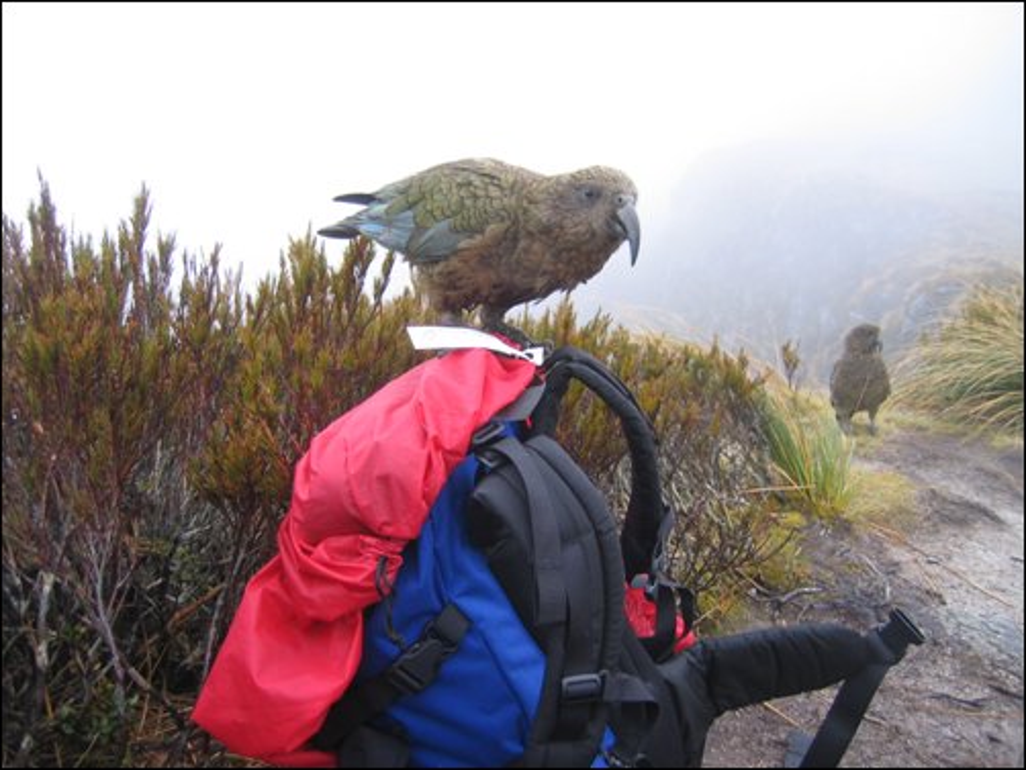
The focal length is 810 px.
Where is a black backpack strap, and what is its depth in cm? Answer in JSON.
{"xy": [642, 487], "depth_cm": 118.4}
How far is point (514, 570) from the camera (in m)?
0.95
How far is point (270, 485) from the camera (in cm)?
112.9
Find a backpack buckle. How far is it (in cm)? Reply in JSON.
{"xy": [428, 652], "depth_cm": 92.0}
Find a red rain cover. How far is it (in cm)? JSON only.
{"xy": [344, 550], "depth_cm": 92.5}
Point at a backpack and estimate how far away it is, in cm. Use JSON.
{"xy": [499, 599], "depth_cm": 95.0}
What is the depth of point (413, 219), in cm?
127.8
